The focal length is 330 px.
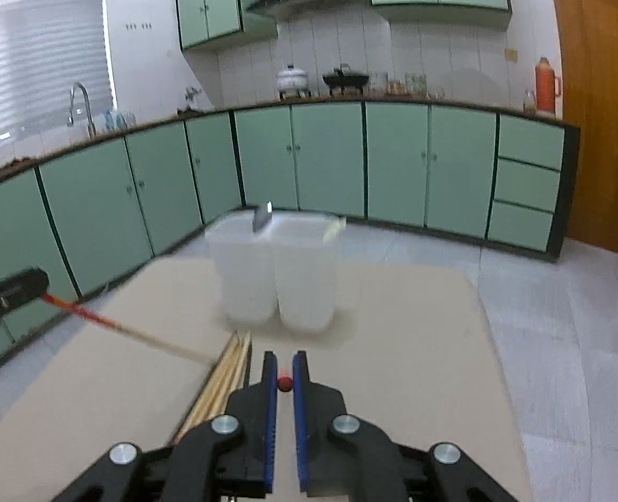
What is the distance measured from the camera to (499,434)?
0.232 m

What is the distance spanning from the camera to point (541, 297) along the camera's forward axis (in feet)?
3.969

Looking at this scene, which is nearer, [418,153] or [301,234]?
[301,234]

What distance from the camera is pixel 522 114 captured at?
49.38 inches

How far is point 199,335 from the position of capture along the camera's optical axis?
0.388 meters

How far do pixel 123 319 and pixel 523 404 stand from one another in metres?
1.055

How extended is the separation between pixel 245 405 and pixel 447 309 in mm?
392

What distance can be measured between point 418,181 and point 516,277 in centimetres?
72.6

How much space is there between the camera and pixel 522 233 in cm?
150.2

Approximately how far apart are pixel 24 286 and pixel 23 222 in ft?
4.528

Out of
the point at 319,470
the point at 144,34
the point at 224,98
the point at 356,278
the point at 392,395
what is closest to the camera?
the point at 319,470

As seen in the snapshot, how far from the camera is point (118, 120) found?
1.786 metres

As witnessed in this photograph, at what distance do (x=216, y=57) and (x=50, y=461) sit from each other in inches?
119.65

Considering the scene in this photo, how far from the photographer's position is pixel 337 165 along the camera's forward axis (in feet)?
6.226

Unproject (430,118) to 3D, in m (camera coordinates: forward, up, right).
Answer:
(1.513, 0.697, 0.633)

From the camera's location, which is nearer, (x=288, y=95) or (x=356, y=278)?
(x=356, y=278)

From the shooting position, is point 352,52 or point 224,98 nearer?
point 352,52

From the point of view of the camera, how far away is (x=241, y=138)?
2122 millimetres

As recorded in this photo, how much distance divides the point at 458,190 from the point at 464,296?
1.360 metres

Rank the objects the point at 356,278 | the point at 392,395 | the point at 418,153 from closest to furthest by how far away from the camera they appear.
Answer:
the point at 392,395 < the point at 356,278 < the point at 418,153

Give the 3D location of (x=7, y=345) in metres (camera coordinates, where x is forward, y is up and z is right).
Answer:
(0.945, -0.385, -1.350)

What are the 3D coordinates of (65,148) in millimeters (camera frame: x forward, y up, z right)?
(1127, 504, -1085)

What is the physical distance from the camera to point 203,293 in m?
0.477
